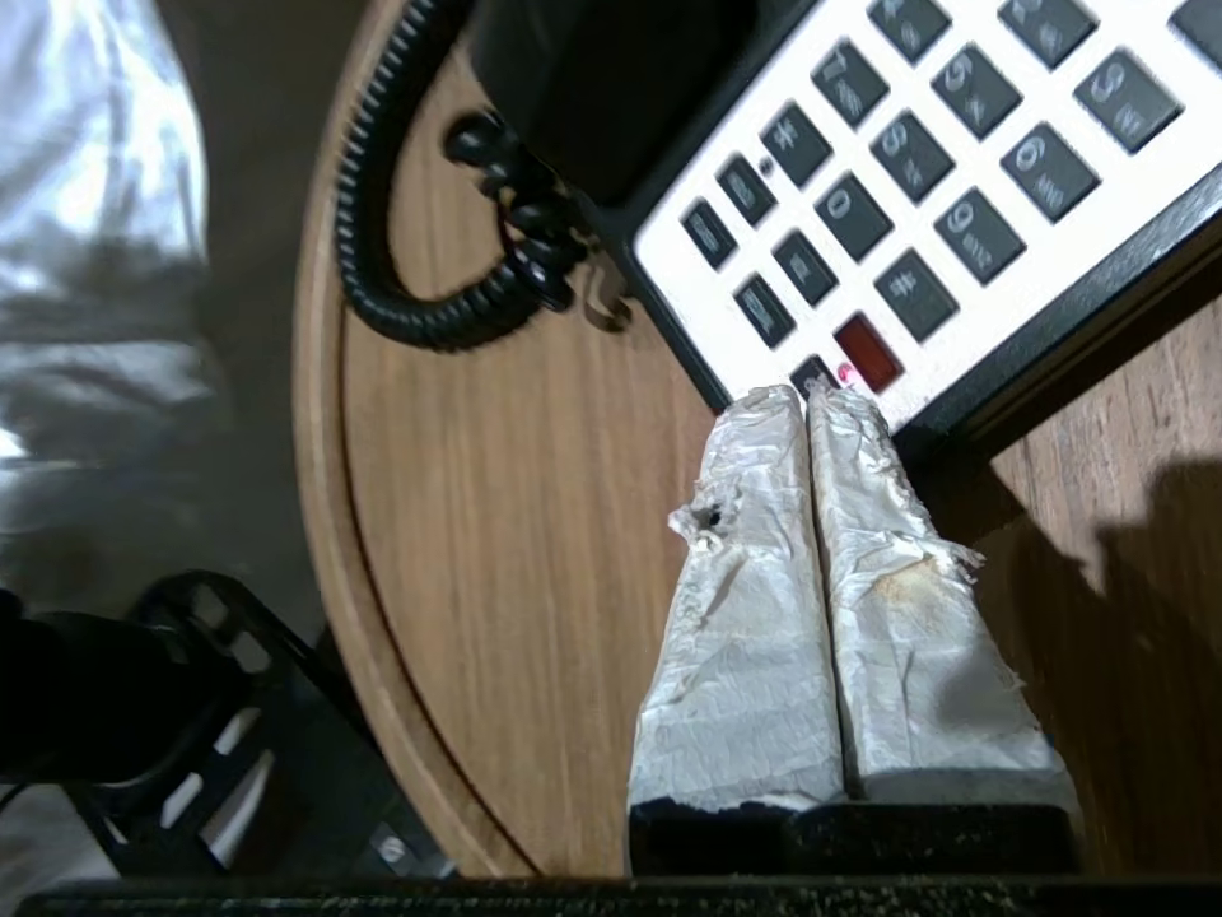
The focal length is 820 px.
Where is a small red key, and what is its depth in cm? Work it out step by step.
Location: (868, 353)
Edge pixels: (846, 323), (890, 382)
Span in the image = sqrt((890 - 846)^2 + (382 - 323)^2) = 74 px
True span: about 1.5 cm
Distance from the camera = focal length * true span / span in the image = 820 * 1.5 / 74 = 16.6 cm
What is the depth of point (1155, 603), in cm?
16.6
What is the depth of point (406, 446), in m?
0.273
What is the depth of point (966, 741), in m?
0.073
